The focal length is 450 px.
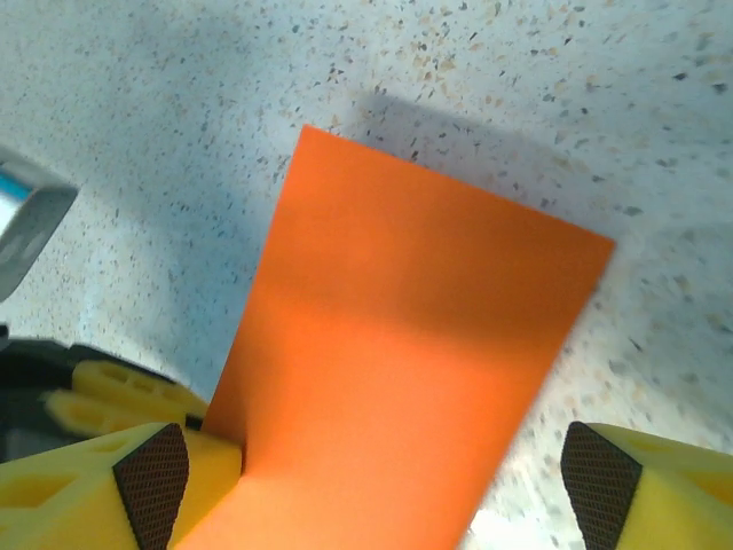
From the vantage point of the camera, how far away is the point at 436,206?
4.99 inches

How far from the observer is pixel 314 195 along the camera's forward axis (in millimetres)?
139

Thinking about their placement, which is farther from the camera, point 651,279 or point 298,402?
point 298,402

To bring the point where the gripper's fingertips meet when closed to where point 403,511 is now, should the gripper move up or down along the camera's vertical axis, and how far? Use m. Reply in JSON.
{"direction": "down", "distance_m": 0.036}

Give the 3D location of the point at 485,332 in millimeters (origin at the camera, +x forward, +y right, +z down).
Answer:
(124, 32, 15)

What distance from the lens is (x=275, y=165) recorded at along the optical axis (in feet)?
0.59

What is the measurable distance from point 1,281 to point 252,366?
79 mm

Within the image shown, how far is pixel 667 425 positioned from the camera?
0.348ft

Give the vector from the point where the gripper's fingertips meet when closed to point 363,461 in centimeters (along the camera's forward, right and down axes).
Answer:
(4.6, -0.3, 2.2)

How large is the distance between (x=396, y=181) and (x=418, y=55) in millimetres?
46

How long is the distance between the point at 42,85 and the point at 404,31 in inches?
11.41

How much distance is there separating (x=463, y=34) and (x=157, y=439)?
13.4 cm

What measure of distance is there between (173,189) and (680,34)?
0.671ft

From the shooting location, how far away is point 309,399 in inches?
5.70

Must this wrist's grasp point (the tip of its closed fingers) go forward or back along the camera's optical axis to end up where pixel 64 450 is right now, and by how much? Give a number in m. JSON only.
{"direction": "back", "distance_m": 0.017}

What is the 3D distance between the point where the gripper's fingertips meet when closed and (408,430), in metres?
0.04

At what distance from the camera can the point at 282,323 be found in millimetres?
147

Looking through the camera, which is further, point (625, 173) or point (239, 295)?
point (239, 295)

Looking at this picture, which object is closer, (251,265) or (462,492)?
(462,492)

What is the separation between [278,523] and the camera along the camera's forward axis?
0.15 meters

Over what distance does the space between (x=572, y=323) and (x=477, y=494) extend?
5.6 centimetres

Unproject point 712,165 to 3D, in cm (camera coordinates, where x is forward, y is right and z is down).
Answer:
(10.1, 7.8, -2.6)

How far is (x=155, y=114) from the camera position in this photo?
0.23 metres

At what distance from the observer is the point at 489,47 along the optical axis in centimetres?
13.0

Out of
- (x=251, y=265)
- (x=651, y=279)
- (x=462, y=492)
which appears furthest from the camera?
(x=251, y=265)

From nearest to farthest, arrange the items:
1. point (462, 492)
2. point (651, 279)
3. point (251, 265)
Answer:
point (651, 279), point (462, 492), point (251, 265)

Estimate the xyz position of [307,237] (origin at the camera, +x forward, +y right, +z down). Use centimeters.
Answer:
(14.1, -1.9, -1.3)
